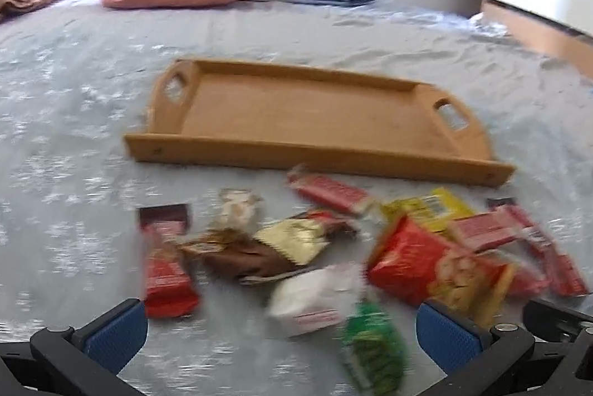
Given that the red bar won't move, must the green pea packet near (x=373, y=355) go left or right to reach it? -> left
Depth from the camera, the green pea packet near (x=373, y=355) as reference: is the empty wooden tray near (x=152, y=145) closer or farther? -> farther
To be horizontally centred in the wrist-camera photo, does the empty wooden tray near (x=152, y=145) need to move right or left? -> right
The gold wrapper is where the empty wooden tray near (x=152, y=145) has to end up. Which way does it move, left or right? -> right
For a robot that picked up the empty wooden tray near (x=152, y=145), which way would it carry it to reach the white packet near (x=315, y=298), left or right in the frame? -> right
